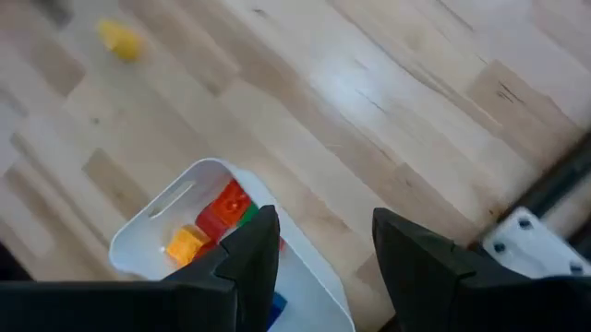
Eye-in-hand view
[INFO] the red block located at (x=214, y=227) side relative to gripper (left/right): left
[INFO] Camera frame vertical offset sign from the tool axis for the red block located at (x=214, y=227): down
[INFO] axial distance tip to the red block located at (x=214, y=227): 17.3 centimeters
